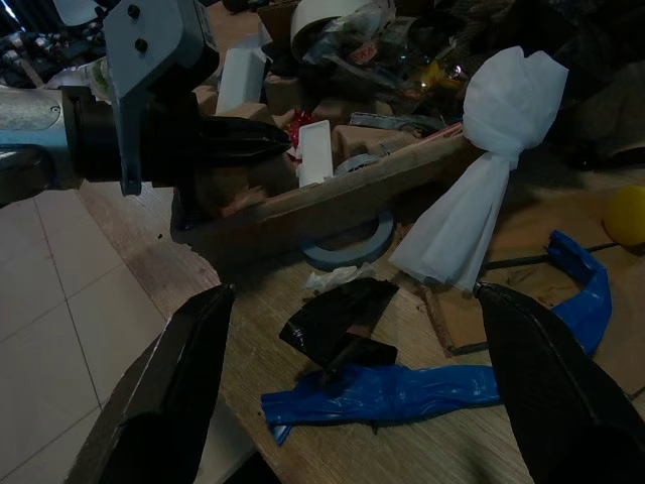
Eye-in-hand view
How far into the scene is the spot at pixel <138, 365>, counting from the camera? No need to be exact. ~7 centimeters
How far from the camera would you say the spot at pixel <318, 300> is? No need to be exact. ~20 centimeters
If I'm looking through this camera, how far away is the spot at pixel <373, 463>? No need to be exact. ~16 centimeters
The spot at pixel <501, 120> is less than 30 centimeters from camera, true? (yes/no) Yes
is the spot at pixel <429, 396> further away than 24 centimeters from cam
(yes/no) No
